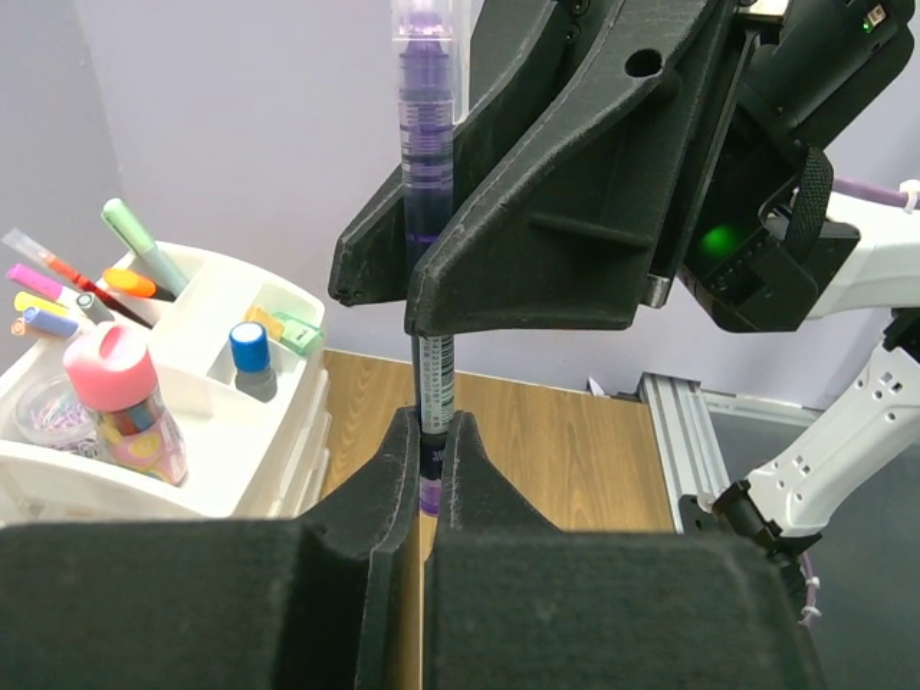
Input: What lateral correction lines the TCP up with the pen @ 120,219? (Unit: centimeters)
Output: My estimate is 27.5 centimeters to the left.
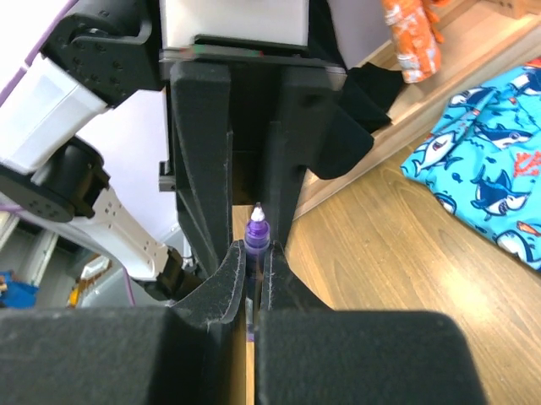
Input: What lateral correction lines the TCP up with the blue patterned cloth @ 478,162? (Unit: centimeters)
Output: My estimate is 26.6 centimeters to the right.
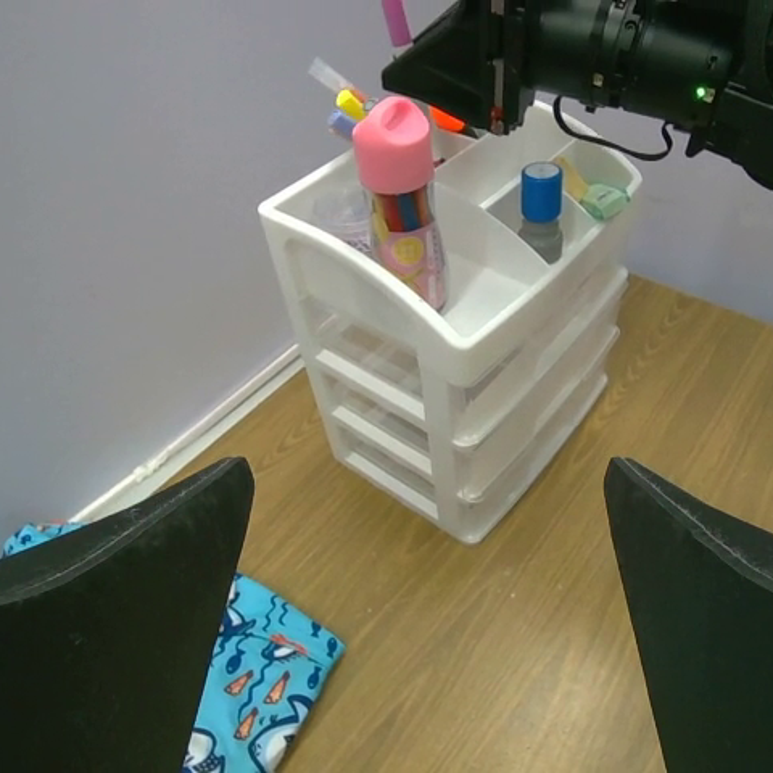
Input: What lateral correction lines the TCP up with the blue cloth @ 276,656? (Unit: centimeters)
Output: My estimate is 11.9 centimeters to the left.
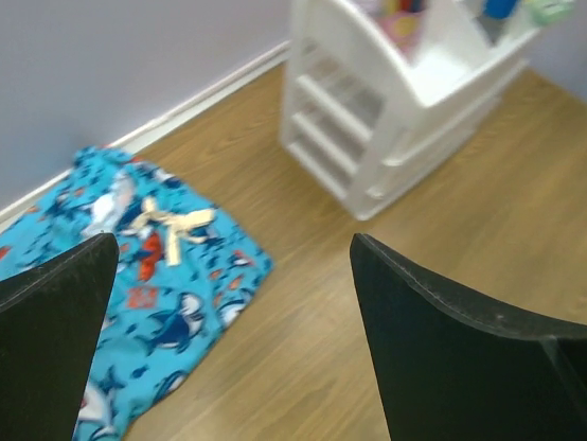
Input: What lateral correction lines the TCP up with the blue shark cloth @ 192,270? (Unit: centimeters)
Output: My estimate is 6.0 centimeters to the left.
